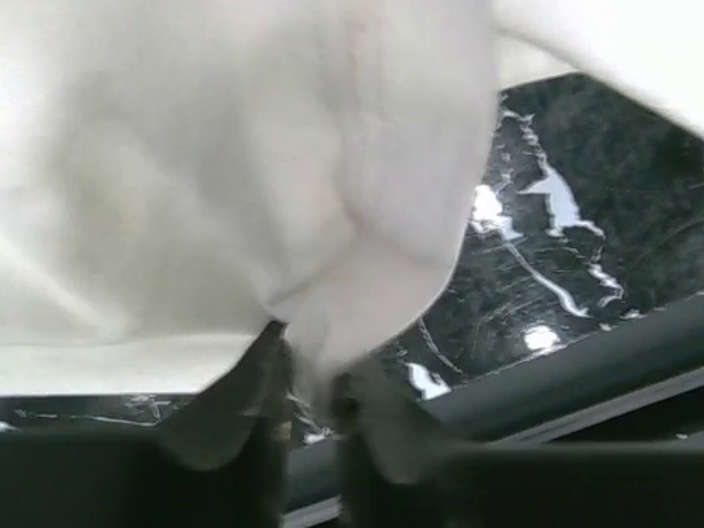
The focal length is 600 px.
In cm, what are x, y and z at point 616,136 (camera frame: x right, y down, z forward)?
(5.7, -2.7, 13.2)

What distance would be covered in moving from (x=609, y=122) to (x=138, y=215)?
10.3 cm

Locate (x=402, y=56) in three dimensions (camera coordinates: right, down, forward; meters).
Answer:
(0.009, -0.039, 0.112)

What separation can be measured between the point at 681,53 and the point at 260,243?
0.088m

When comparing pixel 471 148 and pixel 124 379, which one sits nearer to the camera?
pixel 471 148

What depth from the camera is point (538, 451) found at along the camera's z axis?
0.111 ft

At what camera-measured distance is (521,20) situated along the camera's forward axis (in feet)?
0.346

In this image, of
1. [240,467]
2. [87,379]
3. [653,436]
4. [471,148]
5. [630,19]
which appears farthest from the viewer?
[653,436]

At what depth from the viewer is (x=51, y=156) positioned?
0.395ft

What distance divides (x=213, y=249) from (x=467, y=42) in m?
0.068

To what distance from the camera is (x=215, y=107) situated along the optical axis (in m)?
0.117

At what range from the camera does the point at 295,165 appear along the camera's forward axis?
0.407 ft

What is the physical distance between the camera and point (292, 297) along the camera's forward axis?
0.140 meters

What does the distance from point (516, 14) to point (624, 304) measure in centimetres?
8.0

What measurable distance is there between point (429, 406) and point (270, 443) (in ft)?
0.268

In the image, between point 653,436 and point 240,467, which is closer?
point 240,467

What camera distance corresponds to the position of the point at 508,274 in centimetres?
14.6

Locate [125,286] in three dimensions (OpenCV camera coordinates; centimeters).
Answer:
(-5.2, 0.5, 13.6)

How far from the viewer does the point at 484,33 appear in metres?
0.109

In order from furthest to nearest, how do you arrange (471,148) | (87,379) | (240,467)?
(87,379) > (471,148) > (240,467)

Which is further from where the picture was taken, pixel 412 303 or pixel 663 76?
pixel 412 303

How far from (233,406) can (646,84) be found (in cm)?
9.2

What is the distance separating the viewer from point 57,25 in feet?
0.356
